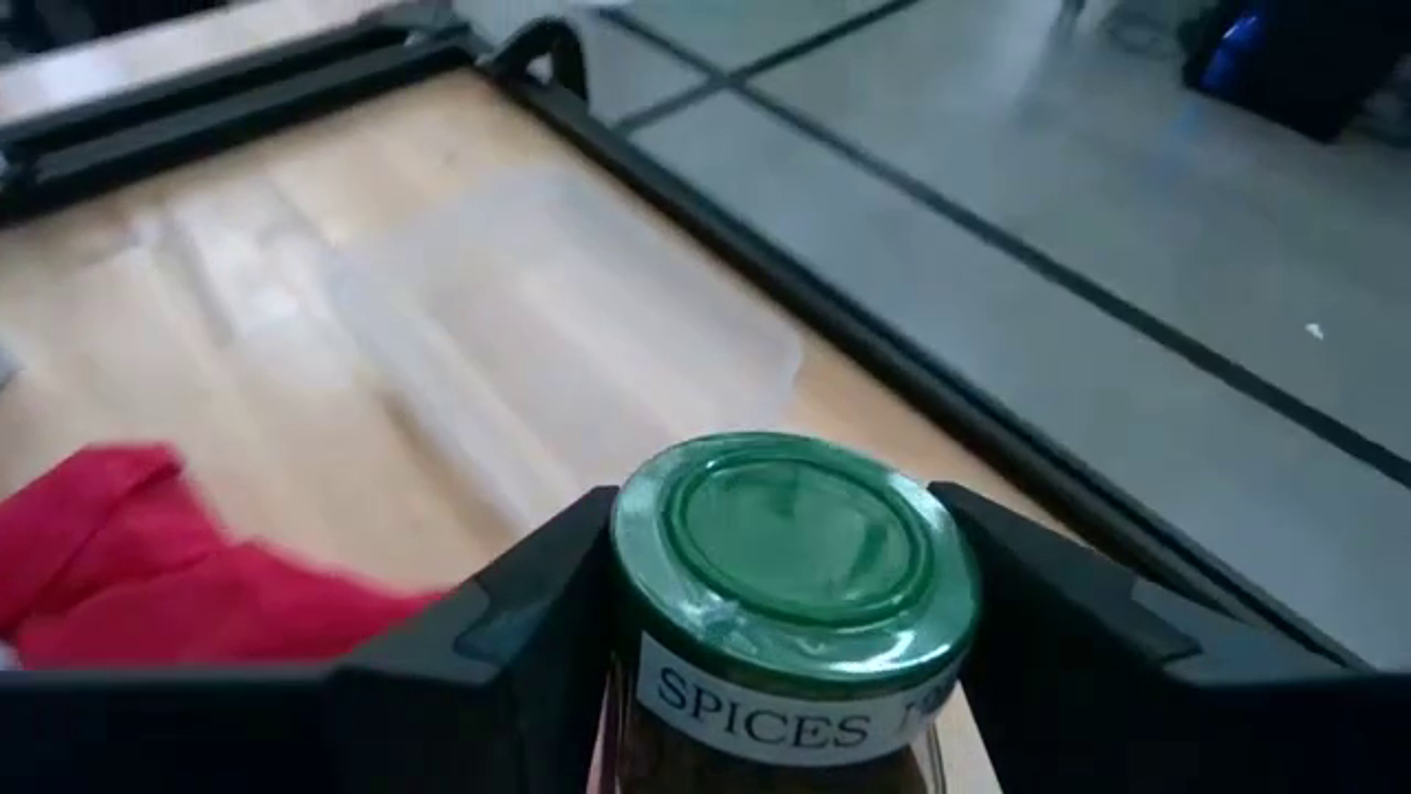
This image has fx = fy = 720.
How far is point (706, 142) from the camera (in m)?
2.053
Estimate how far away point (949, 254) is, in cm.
174.9
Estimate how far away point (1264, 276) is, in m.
1.721
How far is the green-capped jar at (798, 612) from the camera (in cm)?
8.3
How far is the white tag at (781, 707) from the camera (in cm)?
8.4
